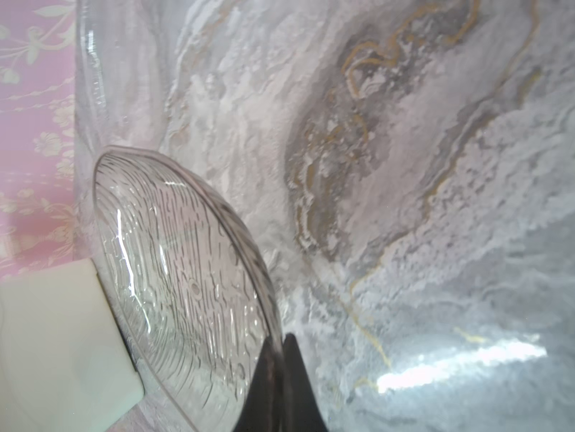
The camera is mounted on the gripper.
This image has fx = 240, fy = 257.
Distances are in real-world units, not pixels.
Question: Any idea how far the point at (54, 112) is from the point at (529, 392)? Tell me briefly.
Answer: Around 0.593 m.

Question: What's the range from the camera to the point at (491, 336)? Tell me briefly.
Answer: It's 0.102 m away.

Question: Determine whether the point at (206, 43) is located at a distance greater than 0.4 m from the camera. True or false?
Answer: false

Question: Depth to the point at (29, 361), please. Tell me briefly.
Answer: 0.353 m from the camera.

Question: Can you tell how far the point at (254, 400) is from the camera? Tell me briefly.
Answer: It's about 0.066 m away.

Question: What distance separates the point at (529, 392) from the camera? Tell me briefly.
Answer: The point at (529, 392) sits about 0.099 m away.

Question: Please report the distance between the lens and the point at (369, 286). Tell me briefly.
Answer: About 0.128 m from the camera.

